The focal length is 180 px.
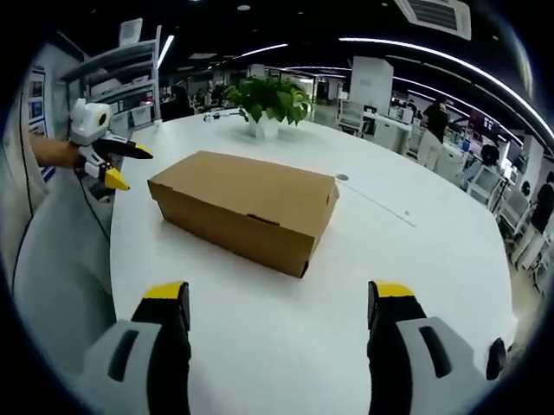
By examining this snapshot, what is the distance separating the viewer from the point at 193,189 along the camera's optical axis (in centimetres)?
24.6

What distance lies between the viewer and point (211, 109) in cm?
481.3

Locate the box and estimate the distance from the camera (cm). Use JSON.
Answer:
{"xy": [247, 207], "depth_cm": 21.8}

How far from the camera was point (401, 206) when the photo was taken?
15.74 inches

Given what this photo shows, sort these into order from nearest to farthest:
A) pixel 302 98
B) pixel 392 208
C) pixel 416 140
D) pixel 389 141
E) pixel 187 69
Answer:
1. pixel 392 208
2. pixel 302 98
3. pixel 416 140
4. pixel 389 141
5. pixel 187 69

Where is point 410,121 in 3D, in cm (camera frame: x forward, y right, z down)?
(359.7, 360.0, -224.5)

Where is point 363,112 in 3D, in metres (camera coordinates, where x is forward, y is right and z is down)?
(2.745, 1.540, -1.654)

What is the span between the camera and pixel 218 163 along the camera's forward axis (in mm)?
319

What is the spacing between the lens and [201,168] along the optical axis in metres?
0.305

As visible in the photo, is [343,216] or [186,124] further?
[186,124]

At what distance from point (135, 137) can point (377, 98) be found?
574.8 cm

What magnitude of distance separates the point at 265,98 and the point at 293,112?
0.428 ft

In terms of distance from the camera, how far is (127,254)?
0.779 feet

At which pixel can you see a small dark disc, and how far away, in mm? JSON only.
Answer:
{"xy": [343, 177], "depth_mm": 500}

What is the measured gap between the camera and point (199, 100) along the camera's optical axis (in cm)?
485.2

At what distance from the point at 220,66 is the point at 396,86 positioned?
19.806 feet

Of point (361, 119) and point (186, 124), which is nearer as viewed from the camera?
point (186, 124)

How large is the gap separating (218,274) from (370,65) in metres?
6.154

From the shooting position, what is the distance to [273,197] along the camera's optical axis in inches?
9.36

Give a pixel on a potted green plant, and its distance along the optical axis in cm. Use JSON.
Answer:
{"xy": [268, 99], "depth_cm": 64.4}
